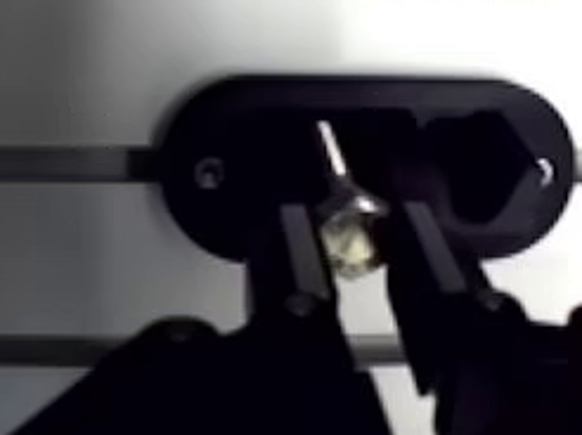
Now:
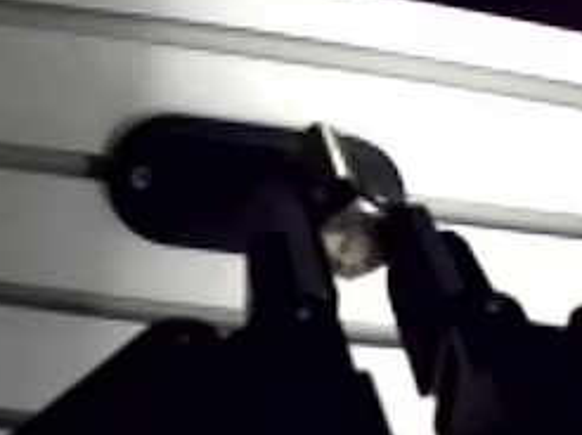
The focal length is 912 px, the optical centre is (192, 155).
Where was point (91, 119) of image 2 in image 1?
[130, 98]
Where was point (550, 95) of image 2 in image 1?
out of view
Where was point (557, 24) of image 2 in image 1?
out of view
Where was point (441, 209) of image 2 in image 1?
out of view
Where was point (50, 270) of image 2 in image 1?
[99, 313]
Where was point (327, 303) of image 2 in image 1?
on the gripper
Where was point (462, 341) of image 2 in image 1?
on the gripper
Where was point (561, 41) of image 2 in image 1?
out of view
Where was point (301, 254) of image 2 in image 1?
on the gripper
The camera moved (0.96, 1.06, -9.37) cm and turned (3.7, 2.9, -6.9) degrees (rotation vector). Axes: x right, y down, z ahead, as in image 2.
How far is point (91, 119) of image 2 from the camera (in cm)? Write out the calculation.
Same point in image 1: (130, 98)
Lens distortion: small
Corrected for the turn = (130, 98) rotated by (-3.7, -2.9, 6.9) degrees = (87, 147)
Parallax in y = 147 − 119 = 28 px
Pixels from centre = 147 − 155 = -8 px
Depth = (focal length × move down − pixels from centre × move ahead) ÷ parallax = (912 × 1.06 − (-8) × (-9.37)) ÷ 28 = (966.72 − 74.96) ÷ 28 = 891.76 ÷ 28 = 31.8 cm
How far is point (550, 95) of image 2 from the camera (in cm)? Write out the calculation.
Same point in image 1: out of view, so can't triangulate
Depth by eye ≈ 32.9 cm
